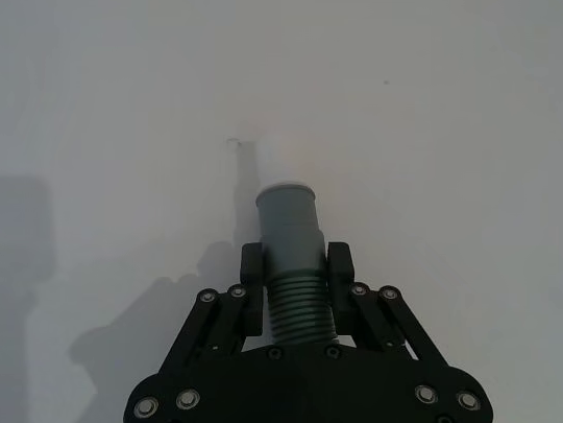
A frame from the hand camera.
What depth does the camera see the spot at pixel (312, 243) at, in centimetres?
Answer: It's roughly 16.6cm from the lens.
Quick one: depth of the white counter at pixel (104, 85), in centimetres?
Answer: Roughly 20.0cm.
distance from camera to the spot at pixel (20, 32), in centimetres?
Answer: Maybe 20.1cm.
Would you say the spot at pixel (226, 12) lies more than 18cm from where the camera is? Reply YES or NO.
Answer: YES
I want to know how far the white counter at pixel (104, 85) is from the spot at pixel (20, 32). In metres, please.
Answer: Best guess: 0.051m.
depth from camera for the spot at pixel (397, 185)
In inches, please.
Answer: Approximately 8.3in.
